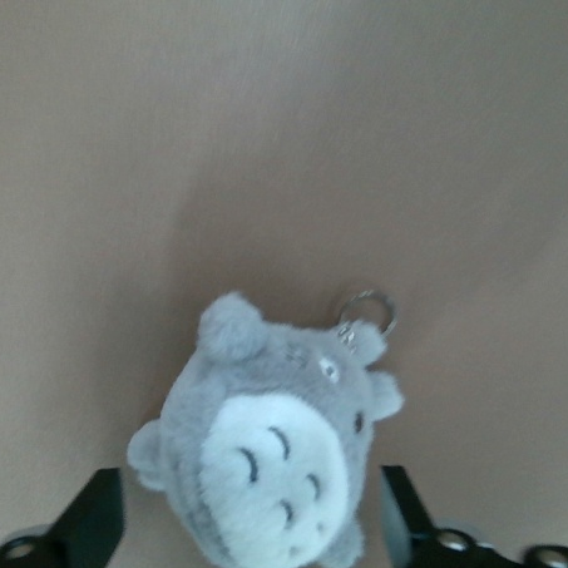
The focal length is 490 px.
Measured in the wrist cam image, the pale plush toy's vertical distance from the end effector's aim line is 24 mm up.
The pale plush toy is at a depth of 134 mm.
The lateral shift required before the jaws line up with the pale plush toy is 3 mm right.
